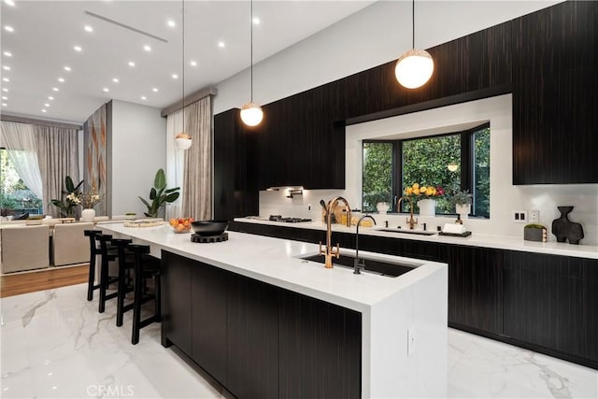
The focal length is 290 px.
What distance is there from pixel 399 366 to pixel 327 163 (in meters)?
3.19

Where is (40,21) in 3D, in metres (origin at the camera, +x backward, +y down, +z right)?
(-4.15, -2.54, -3.70)

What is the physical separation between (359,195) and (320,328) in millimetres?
3019

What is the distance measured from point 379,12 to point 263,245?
3.37m

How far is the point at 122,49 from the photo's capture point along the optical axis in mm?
4906

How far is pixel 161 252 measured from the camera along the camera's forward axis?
2.62 m

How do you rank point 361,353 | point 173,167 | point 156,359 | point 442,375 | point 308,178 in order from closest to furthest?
1. point 361,353
2. point 442,375
3. point 156,359
4. point 308,178
5. point 173,167

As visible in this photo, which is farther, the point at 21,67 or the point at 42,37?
the point at 21,67

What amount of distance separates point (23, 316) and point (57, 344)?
110 centimetres

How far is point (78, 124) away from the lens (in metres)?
9.75

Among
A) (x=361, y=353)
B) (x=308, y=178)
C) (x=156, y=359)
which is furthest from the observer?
(x=308, y=178)

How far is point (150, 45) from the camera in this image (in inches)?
189

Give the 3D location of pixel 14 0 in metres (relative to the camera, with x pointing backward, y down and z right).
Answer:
(-3.71, -2.55, -3.64)

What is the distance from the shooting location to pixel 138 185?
772 centimetres

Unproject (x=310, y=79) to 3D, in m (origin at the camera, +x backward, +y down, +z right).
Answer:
(-4.69, -1.94, 0.19)

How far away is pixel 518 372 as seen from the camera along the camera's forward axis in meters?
2.13

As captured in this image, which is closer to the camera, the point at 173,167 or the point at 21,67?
the point at 21,67

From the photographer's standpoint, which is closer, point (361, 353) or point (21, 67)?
point (361, 353)

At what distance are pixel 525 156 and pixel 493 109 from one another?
651 millimetres

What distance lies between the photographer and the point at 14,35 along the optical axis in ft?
14.6

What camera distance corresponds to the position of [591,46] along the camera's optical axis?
7.27 feet

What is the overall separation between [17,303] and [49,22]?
3887 mm

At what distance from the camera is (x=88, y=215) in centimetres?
591
